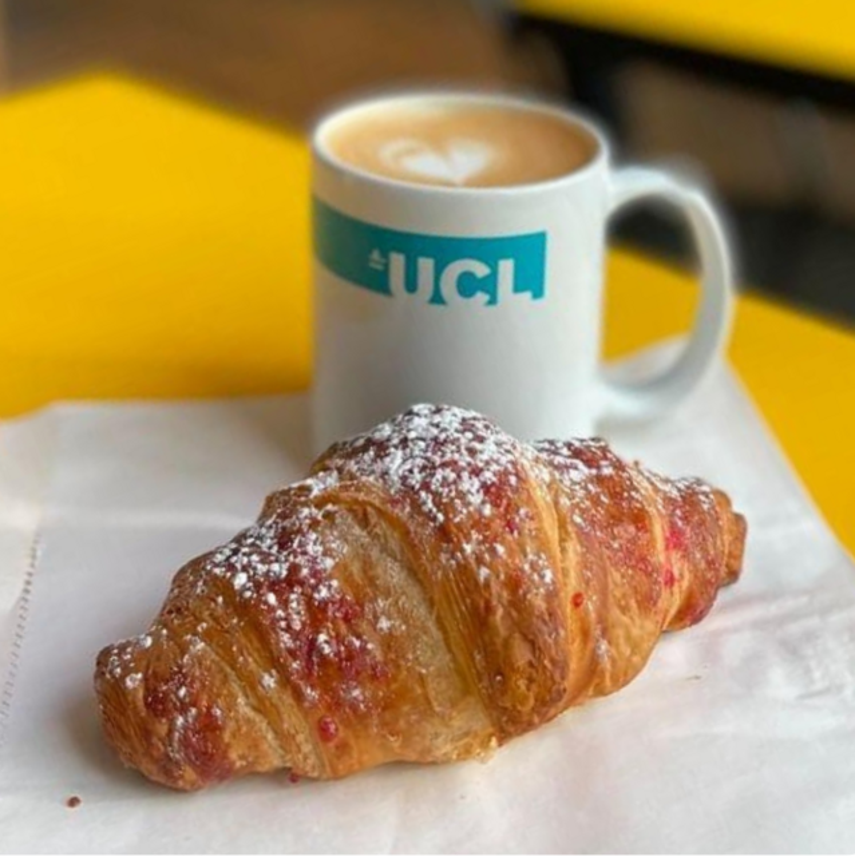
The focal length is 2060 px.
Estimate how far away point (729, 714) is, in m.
0.491
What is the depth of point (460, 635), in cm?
46.5
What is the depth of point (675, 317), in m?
0.677
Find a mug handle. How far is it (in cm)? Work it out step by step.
Position in the image: (708, 309)
Opposite edges: (665, 411), (684, 183)
Apparent size = sqrt((684 - 665)^2 + (411 - 183)^2) = 229 px
True size: about 6.6 cm
Depth = focal length * true size / apparent size = 2060 * 6.6 / 229 = 59.4 cm
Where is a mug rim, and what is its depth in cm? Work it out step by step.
Position in the image: (460, 99)
Opposite edges: (313, 134), (608, 145)
Apparent size = sqrt((608 - 313)^2 + (145 - 134)^2) = 295 px
True size: about 8.4 cm
Depth = focal length * true size / apparent size = 2060 * 8.4 / 295 = 58.7 cm
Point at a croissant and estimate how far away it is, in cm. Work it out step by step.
Position in the image: (416, 603)
Opposite edges: (101, 710), (727, 502)
Apparent size = sqrt((727 - 101)^2 + (710 - 502)^2) = 660 px
True size: about 15.0 cm
Depth = focal length * true size / apparent size = 2060 * 15.0 / 660 = 46.8 cm
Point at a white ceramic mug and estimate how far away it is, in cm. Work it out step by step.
Position in the image: (486, 293)
Opposite edges: (317, 285), (731, 301)
Apparent size = sqrt((731 - 317)^2 + (301 - 285)^2) = 414 px
True size: about 11.2 cm
Depth = focal length * true size / apparent size = 2060 * 11.2 / 414 = 55.7 cm
